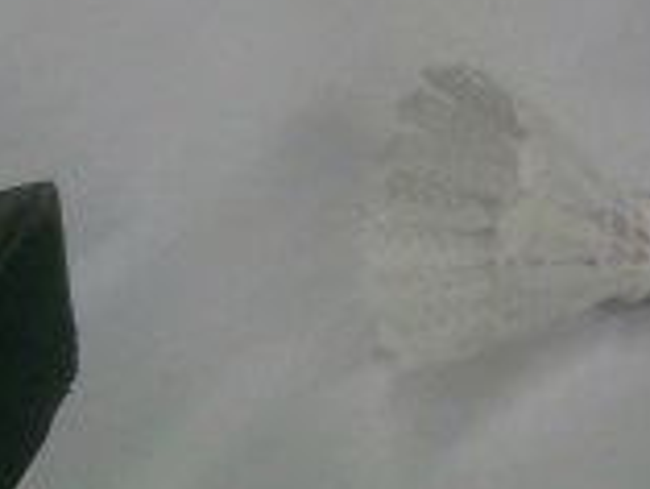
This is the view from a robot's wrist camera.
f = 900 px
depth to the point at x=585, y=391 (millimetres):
207
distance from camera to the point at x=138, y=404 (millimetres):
187
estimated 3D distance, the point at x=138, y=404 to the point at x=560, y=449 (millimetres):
91
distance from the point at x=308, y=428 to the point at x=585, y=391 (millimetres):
65
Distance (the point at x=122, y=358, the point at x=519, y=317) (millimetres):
82
